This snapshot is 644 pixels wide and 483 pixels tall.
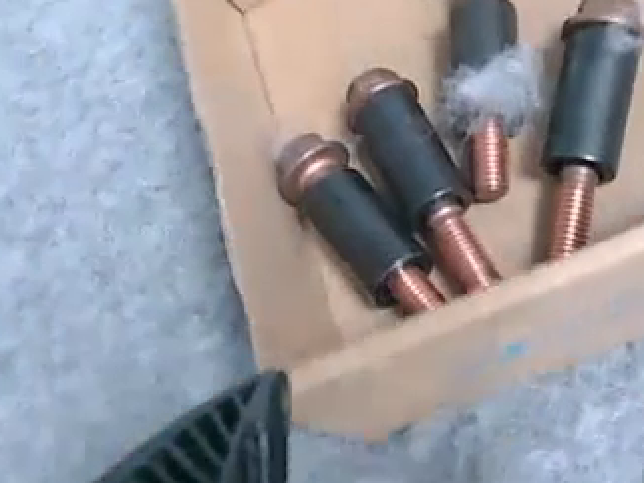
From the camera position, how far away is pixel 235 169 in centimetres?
21.0

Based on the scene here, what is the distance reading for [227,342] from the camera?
23.7 cm

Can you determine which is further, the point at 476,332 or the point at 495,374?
the point at 495,374

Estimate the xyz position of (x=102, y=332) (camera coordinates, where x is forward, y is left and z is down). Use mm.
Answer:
(257, 62, 26)

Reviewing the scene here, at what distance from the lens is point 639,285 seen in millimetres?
164

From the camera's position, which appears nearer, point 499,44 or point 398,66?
point 499,44

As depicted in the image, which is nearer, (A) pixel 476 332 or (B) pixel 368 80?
(A) pixel 476 332

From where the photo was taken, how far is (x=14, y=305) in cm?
27.7

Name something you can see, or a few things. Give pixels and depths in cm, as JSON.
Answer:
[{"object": "cardboard box", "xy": [641, 303], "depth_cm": 17.2}]

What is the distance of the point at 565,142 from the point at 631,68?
0.96 inches

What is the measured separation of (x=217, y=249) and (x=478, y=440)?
9.3 cm

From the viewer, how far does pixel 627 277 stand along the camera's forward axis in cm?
15.8

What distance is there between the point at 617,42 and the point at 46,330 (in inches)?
6.96

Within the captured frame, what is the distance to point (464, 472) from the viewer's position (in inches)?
7.75

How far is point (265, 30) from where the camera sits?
0.273 metres

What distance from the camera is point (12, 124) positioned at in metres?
0.310

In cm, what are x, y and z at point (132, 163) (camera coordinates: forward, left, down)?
(27.8, 5.8, -2.4)

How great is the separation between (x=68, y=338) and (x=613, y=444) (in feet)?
0.508
